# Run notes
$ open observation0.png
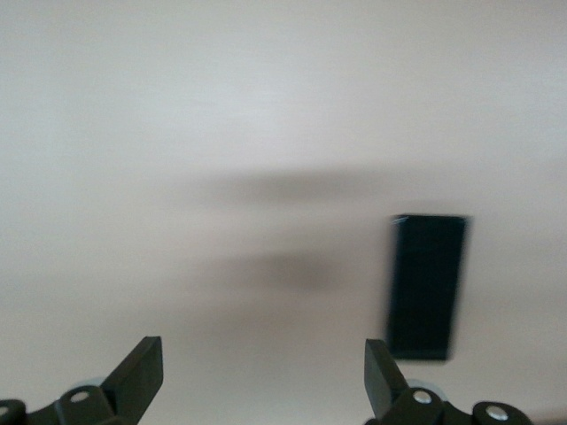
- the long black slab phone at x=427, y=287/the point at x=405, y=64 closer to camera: The point at x=405, y=64
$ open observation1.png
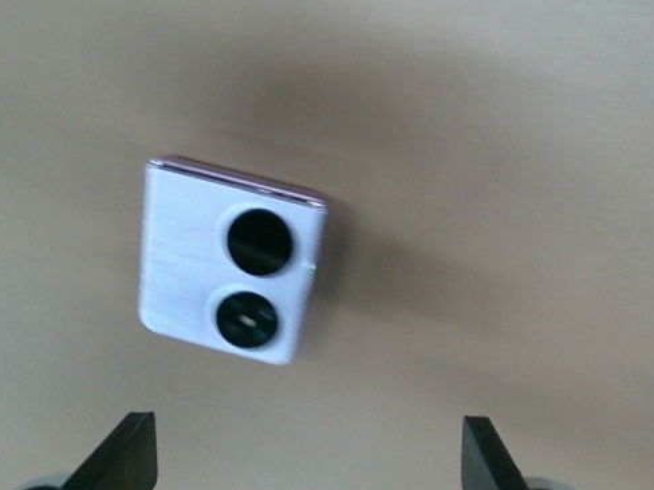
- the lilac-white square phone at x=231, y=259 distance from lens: 0.222 m
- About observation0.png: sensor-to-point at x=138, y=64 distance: 0.291 m
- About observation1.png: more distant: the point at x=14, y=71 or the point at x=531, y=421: The point at x=531, y=421
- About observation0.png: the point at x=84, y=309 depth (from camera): 0.341 m
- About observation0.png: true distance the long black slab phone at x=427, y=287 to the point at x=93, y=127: 0.349 m
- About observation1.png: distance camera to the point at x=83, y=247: 0.249 m
